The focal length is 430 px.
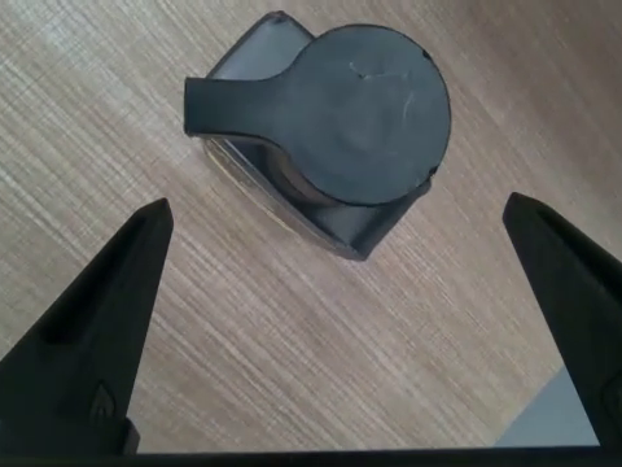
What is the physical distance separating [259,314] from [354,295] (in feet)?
0.155

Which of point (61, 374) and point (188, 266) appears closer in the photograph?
point (61, 374)

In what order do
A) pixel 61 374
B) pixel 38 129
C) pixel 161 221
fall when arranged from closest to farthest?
pixel 61 374 < pixel 161 221 < pixel 38 129

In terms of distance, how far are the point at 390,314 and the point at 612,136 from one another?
0.153 metres

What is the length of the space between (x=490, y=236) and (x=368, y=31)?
17.7 cm

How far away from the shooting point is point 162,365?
7.54 inches

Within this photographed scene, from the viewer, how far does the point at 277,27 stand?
96mm

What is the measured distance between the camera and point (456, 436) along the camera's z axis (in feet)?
0.752

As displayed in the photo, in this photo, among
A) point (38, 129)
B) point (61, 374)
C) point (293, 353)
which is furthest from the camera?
point (293, 353)

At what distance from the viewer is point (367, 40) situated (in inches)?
2.71

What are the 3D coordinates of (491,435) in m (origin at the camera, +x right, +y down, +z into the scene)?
(0.100, 0.112, 0.234)

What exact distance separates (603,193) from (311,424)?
0.198m

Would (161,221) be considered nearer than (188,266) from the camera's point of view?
Yes

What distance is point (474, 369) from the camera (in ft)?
0.748

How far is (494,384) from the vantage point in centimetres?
23.1

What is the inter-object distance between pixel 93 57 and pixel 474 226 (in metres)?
0.191

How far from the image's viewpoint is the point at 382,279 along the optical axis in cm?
21.1

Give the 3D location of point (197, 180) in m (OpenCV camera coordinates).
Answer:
(-0.050, -0.023, 0.183)

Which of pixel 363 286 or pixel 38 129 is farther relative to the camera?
pixel 363 286

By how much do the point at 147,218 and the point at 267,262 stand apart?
95 mm

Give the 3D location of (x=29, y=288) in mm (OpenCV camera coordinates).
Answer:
(-118, 23, 173)

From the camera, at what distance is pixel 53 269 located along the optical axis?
0.175m

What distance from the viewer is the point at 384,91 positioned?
6.9cm
